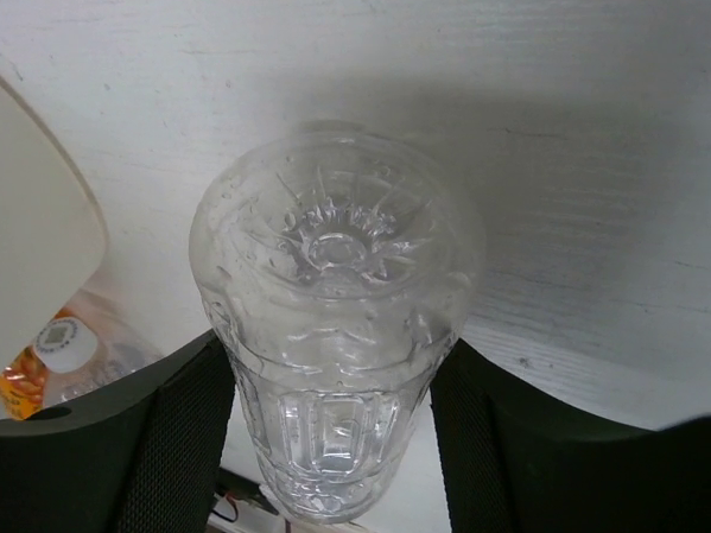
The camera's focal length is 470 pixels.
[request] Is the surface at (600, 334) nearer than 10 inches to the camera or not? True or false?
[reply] true
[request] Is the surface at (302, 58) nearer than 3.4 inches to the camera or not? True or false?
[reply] false
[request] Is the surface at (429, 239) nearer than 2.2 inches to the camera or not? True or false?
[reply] false
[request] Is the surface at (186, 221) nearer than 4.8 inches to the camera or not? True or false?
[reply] false
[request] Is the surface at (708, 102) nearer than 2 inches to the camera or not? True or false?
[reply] false
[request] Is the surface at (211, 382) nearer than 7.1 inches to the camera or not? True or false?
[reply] true
